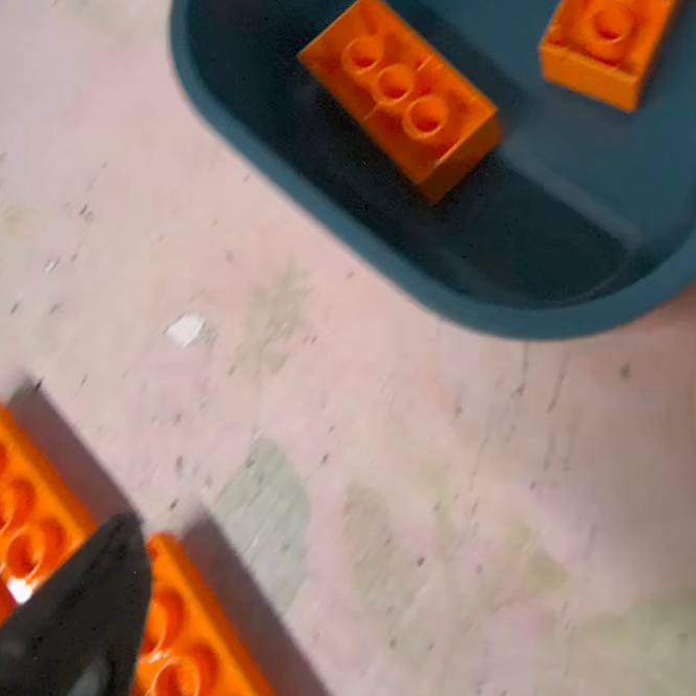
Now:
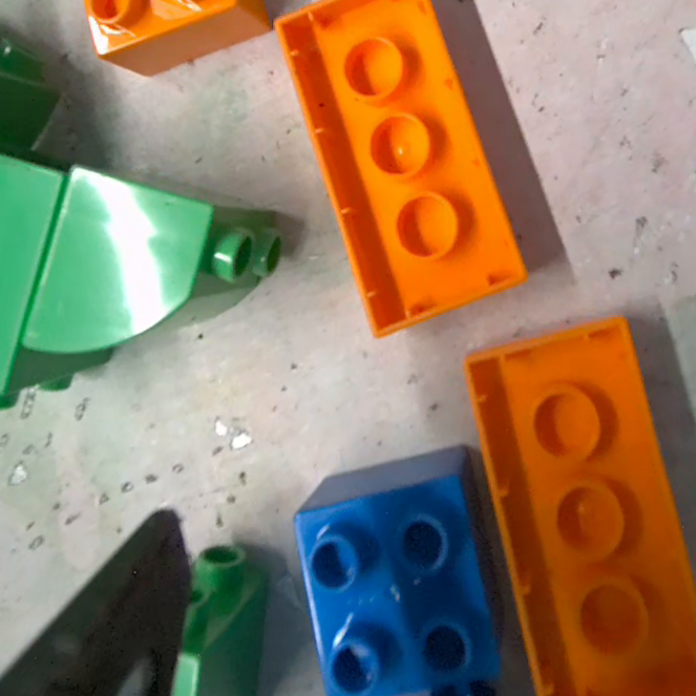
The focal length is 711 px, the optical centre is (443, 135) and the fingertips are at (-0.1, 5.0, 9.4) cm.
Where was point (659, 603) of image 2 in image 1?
out of view
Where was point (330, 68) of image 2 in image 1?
out of view
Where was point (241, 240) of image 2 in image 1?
out of view
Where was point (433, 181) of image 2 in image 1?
[29, 520]
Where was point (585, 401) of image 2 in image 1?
[159, 604]
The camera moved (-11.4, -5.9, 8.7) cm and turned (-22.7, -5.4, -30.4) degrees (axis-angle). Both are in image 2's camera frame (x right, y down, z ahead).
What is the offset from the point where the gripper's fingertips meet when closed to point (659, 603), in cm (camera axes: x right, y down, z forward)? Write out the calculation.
Same point in image 1: out of view, so can't triangulate
Estimated depth ≈ 12.9 cm
Right of the camera ≈ 3.9 cm
Down from the camera ≈ 7.9 cm
Offset = (right, down, depth) - fingertips = (3.9, 7.9, 12.9) - (-0.1, 5.0, 9.4) = (4.0, 2.9, 3.5) cm
If I closed now, would that point be between the fingertips? no
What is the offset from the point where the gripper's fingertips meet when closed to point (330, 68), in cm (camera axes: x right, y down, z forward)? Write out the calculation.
Same point in image 1: out of view, so can't triangulate
Estimated depth ≈ 15.2 cm
Right of the camera = (x - centre x) × depth / focal length = (330 - 443) × 15.2 / 711 = -2.4 cm
Down from the camera = (y - centre y) × depth / focal length = (68 - 135) × 15.2 / 711 = -1.4 cm
Offset = (right, down, depth) - fingertips = (-2.4, -1.4, 15.2) - (-0.1, 5.0, 9.4) = (-2.3, -6.4, 5.8) cm
If I closed now, would that point be between the fingertips? no
